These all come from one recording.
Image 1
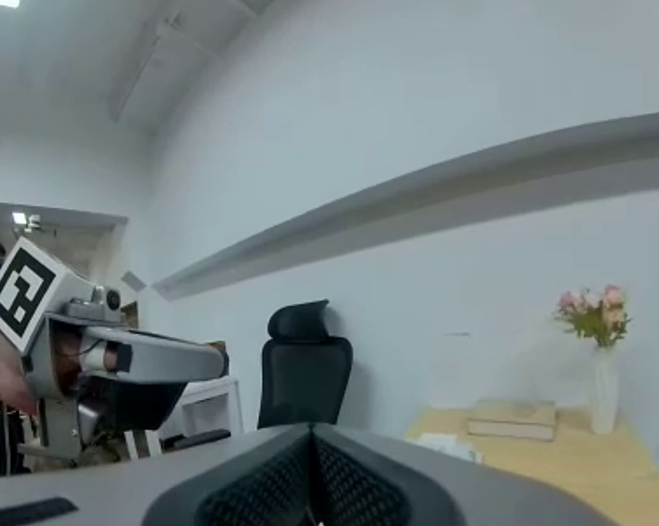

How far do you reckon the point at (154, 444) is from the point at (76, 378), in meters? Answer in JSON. {"result_m": 1.32}
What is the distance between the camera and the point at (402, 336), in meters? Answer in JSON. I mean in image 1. {"result_m": 0.92}
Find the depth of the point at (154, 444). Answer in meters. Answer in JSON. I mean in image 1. {"result_m": 0.96}
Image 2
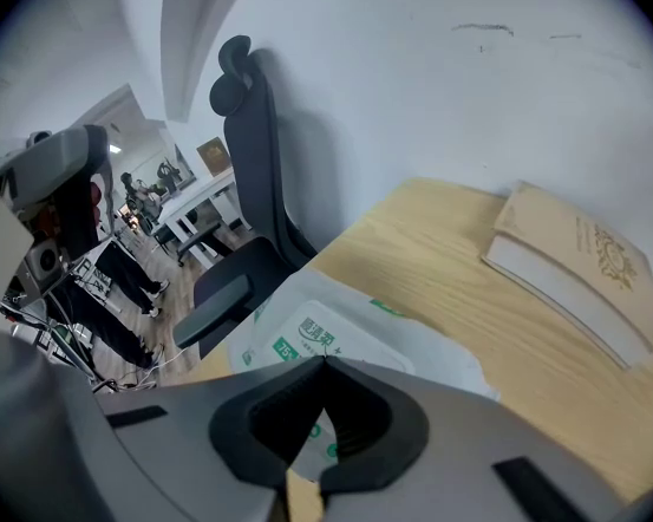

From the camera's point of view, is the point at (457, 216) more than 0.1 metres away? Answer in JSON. {"result": true}
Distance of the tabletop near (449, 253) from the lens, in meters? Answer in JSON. {"result_m": 0.18}
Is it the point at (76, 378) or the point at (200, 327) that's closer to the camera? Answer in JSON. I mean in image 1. {"result": "point at (76, 378)"}
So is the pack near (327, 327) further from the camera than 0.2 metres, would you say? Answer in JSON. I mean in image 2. {"result": false}
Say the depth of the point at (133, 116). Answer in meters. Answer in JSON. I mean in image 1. {"result_m": 2.17}
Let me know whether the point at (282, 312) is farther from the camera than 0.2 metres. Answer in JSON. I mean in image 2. {"result": false}
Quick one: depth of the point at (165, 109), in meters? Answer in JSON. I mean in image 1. {"result_m": 2.24}
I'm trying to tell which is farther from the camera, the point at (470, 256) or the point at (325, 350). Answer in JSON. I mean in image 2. {"result": "point at (470, 256)"}
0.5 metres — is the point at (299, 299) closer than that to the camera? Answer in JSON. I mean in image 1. {"result": false}
